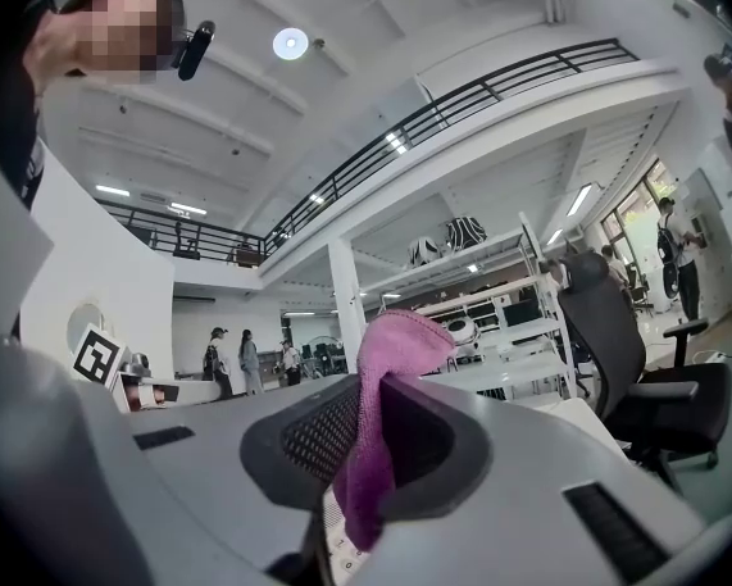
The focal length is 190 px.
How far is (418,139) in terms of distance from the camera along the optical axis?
2.077m

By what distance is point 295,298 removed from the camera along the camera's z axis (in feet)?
17.505

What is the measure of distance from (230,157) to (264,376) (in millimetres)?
5954

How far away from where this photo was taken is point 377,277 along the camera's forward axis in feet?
16.477

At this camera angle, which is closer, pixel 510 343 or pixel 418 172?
pixel 418 172

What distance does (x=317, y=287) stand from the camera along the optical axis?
16.527ft

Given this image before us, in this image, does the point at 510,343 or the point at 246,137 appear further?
the point at 246,137

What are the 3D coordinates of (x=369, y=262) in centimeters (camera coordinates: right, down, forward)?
(7.5, -61.6, 382.7)

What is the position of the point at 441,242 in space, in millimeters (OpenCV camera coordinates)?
(1530, -1002, 3655)

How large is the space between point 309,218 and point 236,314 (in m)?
3.036

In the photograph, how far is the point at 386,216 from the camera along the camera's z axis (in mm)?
2199

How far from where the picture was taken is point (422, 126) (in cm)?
203.1

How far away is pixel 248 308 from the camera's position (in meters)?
4.605

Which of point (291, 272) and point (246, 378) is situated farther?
point (246, 378)

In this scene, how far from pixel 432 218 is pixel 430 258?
4.447 feet

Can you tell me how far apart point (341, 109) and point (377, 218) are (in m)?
2.979

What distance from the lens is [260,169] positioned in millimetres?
4705
